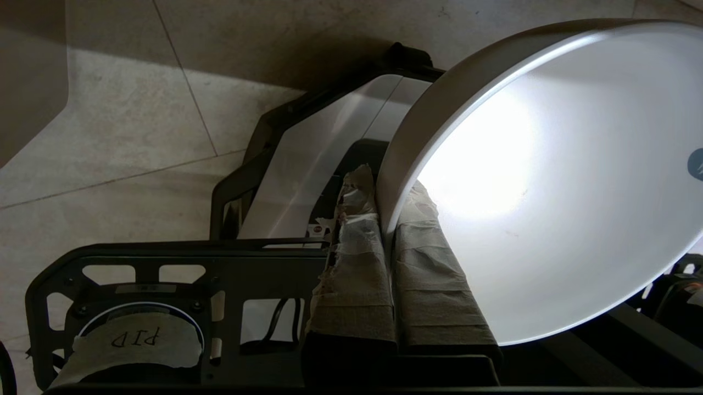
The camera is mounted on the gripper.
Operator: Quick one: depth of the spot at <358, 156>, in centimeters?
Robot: Approximately 49.5cm.
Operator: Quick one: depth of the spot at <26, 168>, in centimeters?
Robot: Approximately 62.6cm.
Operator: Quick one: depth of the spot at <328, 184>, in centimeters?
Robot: Approximately 50.4cm.
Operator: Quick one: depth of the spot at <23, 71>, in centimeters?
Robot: Approximately 41.9cm.
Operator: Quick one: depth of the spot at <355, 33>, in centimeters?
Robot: Approximately 63.8cm.
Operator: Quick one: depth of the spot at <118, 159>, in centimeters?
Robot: Approximately 65.7cm.
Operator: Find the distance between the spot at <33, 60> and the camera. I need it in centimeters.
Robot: Somewhere near 43.7cm.
